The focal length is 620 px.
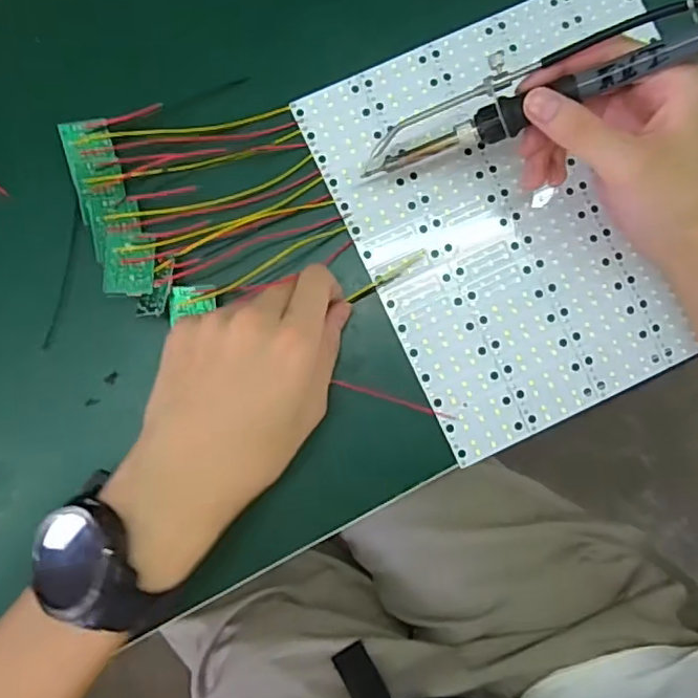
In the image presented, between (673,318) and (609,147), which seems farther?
(673,318)

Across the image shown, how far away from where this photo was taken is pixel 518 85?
1.029 ft

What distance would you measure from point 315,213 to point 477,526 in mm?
286

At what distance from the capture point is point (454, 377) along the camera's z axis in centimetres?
36.5

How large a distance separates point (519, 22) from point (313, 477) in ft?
0.997

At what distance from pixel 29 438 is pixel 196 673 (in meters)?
0.285

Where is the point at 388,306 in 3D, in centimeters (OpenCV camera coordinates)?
(2.3, -2.5, 36.6)

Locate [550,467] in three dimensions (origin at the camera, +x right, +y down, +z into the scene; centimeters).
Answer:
(39.1, 22.8, 122.3)

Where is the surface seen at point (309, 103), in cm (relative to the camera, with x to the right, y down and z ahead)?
(-2.4, -14.9, 36.7)

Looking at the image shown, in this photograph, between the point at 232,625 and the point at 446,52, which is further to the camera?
the point at 232,625

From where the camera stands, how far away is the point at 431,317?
1.200 feet

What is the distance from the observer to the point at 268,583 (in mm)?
529

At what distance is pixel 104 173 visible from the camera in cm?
35.1

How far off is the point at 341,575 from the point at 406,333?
27.9 cm

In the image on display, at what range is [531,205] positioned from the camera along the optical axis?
0.370 metres

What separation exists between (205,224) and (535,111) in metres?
0.192

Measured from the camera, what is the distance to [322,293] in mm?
317

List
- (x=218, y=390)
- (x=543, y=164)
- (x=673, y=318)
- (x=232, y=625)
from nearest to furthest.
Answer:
(x=218, y=390) < (x=543, y=164) < (x=673, y=318) < (x=232, y=625)

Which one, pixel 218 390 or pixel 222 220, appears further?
pixel 222 220

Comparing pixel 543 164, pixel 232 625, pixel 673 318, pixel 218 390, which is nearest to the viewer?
pixel 218 390

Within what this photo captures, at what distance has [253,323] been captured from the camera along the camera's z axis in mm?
300

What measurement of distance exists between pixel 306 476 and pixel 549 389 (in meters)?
0.150

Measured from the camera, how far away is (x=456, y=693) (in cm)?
45.1
